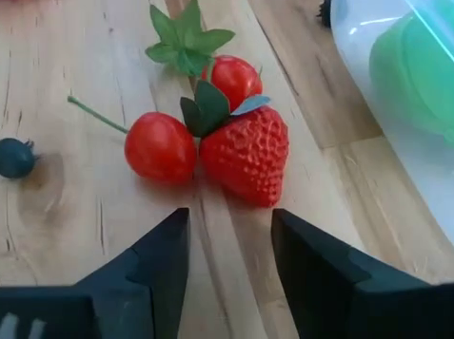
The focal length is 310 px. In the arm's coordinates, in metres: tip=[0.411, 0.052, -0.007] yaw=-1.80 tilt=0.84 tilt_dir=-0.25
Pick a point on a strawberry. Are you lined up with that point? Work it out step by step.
Strawberry: pixel (249, 155)
Spot straight below the gripper: (231, 226)
Gap right in the image ≈ 0.005 m
Gap up in the image ≈ 0.018 m
Image right, in the arm's axes = (cos(yaw), sin(yaw)) = (cos(-1.80), sin(-1.80)) = (-0.227, -0.974)
Image up, in the arm's axes = (-sin(yaw), cos(yaw)) = (0.974, -0.227)
Move = gap right × image right + gap up × image up = 0.005 × (-0.227, -0.974) + 0.018 × (0.974, -0.227) = (0.016, -0.009) m
Target = tip + move = (0.411, 0.052) + (0.016, -0.009) = (0.427, 0.043) m
Length of the move = √(0.016² + (-0.009)²) = 0.018 m
Lined up (within 0.02 m)? 0.018 < 0.02, so yes
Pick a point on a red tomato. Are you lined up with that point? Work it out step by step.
Red tomato: pixel (160, 147)
Spot straight below the gripper: (231, 226)
Gap right in the image ≈ -0.025 m
Gap up in the image ≈ 0.020 m
Image right, in the arm's axes = (cos(yaw), sin(yaw)) = (cos(-1.80), sin(-1.80)) = (-0.227, -0.974)
Image up, in the arm's axes = (-sin(yaw), cos(yaw)) = (0.974, -0.227)
Move = gap right × image right + gap up × image up = -0.025 × (-0.227, -0.974) + 0.020 × (0.974, -0.227) = (0.025, 0.020) m
Target = tip + move = (0.411, 0.052) + (0.025, 0.020) = (0.436, 0.072) m
Length of the move = √(0.025² + 0.020²) = 0.032 m
Lined up (within 0.02 m)? 0.032 ≥ 0.02, so no
